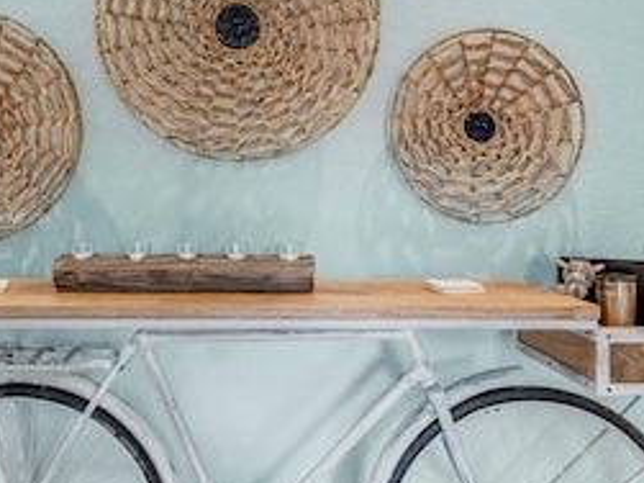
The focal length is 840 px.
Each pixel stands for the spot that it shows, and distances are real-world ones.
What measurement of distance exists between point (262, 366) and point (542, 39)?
1.04 m

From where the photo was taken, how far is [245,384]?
2056 millimetres

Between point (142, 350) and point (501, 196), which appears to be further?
point (501, 196)

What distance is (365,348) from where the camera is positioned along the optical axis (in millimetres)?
2086

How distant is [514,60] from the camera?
6.74 ft

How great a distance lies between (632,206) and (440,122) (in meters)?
0.53

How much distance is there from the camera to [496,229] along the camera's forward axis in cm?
211

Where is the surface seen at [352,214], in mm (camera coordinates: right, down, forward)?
(67, -69, 2065)

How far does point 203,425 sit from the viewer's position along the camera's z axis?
205cm

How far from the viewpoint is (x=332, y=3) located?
196cm

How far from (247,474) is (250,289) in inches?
22.5

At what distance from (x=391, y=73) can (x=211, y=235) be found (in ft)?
1.92

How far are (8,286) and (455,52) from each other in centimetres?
116

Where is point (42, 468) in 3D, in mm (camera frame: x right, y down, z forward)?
(-676, 543, 1994)

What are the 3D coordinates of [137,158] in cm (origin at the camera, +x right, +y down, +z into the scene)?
(-45, -20, 199)

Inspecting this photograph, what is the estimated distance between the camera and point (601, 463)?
2199 mm

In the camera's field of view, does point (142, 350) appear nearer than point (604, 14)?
Yes

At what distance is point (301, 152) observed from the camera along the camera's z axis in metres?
2.03

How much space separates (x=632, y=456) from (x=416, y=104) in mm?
1006

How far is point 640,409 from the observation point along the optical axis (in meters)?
2.19

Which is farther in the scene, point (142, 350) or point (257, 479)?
point (257, 479)
